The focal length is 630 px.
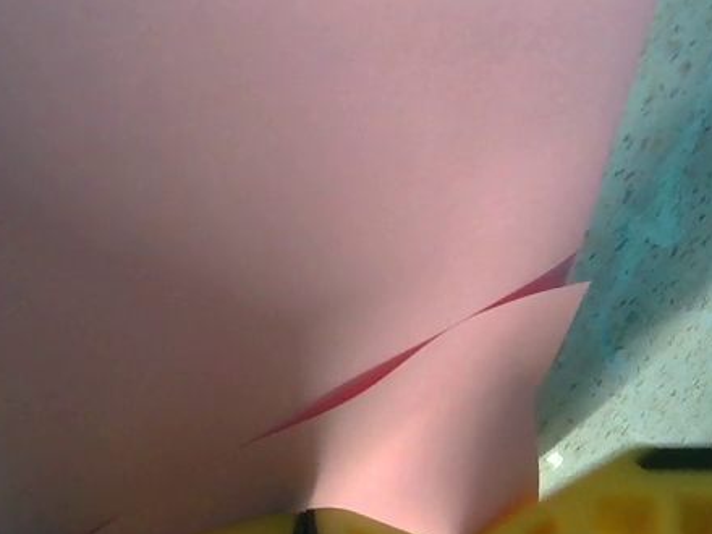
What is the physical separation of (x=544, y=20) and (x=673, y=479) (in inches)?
3.34

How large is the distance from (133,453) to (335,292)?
28mm

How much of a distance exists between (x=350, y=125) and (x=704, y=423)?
0.247 m

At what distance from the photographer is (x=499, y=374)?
10.9cm

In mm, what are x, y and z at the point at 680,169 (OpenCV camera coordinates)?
(58, -17, 120)

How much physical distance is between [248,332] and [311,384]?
1.5cm

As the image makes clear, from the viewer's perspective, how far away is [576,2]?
0.077 meters

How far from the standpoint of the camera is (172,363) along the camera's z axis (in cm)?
6.1

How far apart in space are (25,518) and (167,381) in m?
0.019

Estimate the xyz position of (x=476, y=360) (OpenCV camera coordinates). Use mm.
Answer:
(19, 15, 102)

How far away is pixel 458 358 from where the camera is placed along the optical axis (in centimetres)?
9.7

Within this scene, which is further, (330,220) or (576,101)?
(576,101)

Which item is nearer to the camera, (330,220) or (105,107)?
(105,107)

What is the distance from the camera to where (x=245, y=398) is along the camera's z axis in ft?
0.230

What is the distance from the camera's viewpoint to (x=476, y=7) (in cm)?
6.6

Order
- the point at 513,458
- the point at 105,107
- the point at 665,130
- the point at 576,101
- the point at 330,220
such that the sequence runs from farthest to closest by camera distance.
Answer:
the point at 513,458 > the point at 665,130 > the point at 576,101 > the point at 330,220 > the point at 105,107

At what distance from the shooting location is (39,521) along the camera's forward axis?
58 mm

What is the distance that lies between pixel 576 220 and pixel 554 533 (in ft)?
0.189

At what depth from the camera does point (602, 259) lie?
117mm

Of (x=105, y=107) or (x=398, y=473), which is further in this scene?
(x=398, y=473)

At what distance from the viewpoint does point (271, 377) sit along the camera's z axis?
71 mm

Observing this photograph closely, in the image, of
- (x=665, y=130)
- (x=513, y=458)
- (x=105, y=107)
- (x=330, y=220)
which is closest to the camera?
(x=105, y=107)

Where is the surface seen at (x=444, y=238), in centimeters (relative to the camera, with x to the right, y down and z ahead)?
(1.1, -0.3, 8.1)
